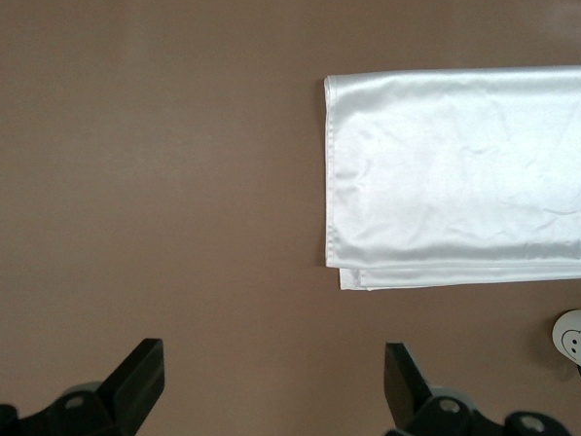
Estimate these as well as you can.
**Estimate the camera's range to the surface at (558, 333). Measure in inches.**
25.0

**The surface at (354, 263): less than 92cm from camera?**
Yes.

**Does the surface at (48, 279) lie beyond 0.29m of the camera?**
Yes.

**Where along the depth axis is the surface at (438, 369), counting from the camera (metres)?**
0.661

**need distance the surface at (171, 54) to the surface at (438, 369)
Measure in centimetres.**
70.1

